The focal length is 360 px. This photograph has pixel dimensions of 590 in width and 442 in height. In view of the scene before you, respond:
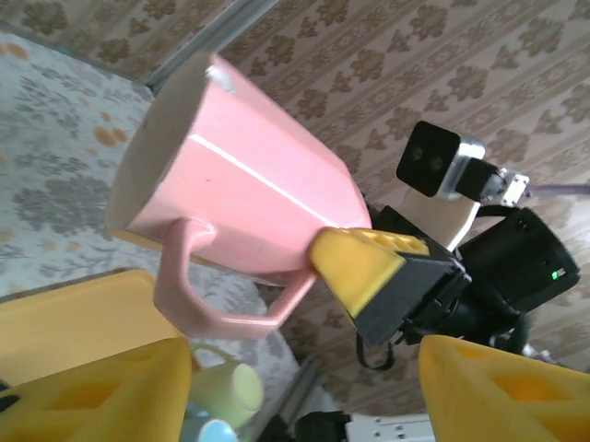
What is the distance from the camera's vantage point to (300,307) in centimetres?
79.8

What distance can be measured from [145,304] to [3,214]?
191 mm

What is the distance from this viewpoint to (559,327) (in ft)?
2.141

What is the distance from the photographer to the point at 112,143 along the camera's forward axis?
60.2 cm

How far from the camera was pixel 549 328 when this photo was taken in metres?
0.658

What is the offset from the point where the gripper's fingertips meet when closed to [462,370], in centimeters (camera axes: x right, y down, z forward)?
(3.1, -0.5, -2.3)

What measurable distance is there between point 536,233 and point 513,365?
20.2 centimetres

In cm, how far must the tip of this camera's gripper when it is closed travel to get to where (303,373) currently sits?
71.2

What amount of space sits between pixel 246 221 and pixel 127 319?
385 millimetres

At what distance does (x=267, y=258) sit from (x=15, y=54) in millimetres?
598

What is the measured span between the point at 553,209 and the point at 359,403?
54.7cm

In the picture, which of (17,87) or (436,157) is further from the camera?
(17,87)

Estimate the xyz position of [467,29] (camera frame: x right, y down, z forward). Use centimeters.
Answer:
(31.7, -36.0, 66.4)

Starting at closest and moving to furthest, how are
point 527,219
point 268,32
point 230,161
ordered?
1. point 230,161
2. point 527,219
3. point 268,32

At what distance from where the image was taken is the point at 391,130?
717mm

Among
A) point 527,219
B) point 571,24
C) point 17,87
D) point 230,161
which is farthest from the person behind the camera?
point 571,24

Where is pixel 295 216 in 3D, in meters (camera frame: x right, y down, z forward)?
(-0.001, -0.002, 0.144)

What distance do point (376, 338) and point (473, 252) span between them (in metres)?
0.143

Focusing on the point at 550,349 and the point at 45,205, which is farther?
the point at 550,349

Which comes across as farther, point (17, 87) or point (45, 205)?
point (17, 87)

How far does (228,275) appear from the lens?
694mm

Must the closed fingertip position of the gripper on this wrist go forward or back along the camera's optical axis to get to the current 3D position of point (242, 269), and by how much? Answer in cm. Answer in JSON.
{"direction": "forward", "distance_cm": 5.9}

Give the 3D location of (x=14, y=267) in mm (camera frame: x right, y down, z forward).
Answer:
(-292, 47, 366)

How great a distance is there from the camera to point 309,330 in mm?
796

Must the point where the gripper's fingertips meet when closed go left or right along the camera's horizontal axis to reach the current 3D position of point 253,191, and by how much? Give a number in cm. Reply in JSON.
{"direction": "left", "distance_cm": 1.8}

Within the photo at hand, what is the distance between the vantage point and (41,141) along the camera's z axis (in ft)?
1.562

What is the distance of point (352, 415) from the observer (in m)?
0.469
